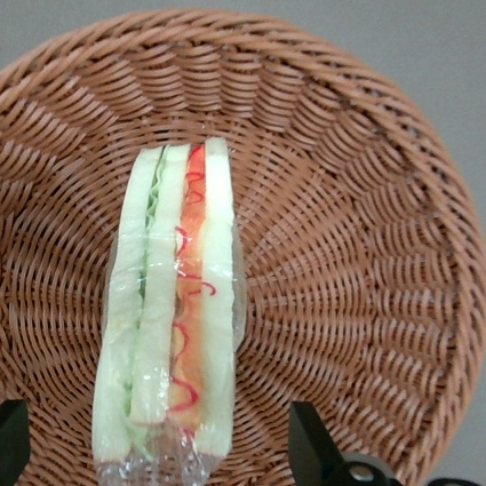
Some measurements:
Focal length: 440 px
To aim the arm at the wrapped triangular sandwich seen at (166,331), jog it 2 millimeters to the right and 31 millimeters up.
To aim the arm at the round reddish-brown wicker basket seen at (374,273), jog it 115 millimeters to the right and 33 millimeters up.
The forward distance from the fingertips along the tool axis to the round reddish-brown wicker basket seen at (374,273) is 96 millimeters.
